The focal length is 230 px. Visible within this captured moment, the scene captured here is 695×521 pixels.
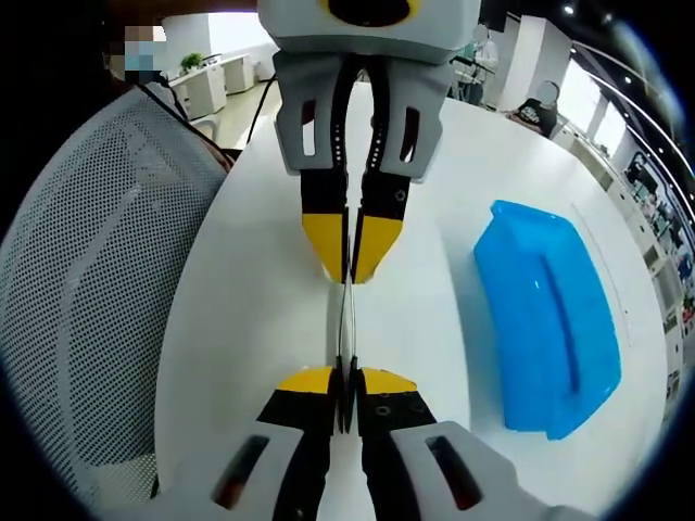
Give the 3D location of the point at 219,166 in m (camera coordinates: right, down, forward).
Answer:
(-0.148, -0.113, 0.216)

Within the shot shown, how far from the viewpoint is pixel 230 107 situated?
2306 mm

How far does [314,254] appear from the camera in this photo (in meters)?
0.168

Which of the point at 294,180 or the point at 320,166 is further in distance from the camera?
the point at 294,180

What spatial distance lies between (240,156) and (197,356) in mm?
235

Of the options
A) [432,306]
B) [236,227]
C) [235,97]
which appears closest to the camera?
[432,306]

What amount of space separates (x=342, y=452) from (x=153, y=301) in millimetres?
190

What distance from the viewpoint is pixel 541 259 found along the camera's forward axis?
0.178m

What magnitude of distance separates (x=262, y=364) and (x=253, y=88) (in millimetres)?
4543

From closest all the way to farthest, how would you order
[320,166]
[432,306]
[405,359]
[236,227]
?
[320,166]
[405,359]
[432,306]
[236,227]

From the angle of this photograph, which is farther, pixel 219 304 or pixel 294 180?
pixel 294 180

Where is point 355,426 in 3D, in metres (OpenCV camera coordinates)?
(0.004, 0.092, 0.108)

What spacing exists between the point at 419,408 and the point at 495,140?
1.649ft

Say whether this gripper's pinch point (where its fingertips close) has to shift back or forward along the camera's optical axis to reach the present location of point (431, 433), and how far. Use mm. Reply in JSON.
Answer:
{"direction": "back", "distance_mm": 73}

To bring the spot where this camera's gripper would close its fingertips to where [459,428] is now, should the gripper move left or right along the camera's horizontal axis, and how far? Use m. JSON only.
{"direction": "right", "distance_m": 0.030}

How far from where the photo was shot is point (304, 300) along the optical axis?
14.7 centimetres

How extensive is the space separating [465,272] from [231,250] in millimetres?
187

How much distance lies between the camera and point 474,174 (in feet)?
0.834

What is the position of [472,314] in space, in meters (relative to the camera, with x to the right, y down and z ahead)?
(0.090, 0.036, 0.148)

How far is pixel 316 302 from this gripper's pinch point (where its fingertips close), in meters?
0.050

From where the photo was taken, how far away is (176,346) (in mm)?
119

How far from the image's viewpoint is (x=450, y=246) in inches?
7.13

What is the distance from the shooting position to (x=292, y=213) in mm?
190

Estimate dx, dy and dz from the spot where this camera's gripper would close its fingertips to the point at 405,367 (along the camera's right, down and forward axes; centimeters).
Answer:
(3.0, 0.0, 0.2)

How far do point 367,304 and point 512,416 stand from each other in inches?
5.17

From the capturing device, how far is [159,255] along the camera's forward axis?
0.511 feet

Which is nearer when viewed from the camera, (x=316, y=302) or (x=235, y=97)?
(x=316, y=302)
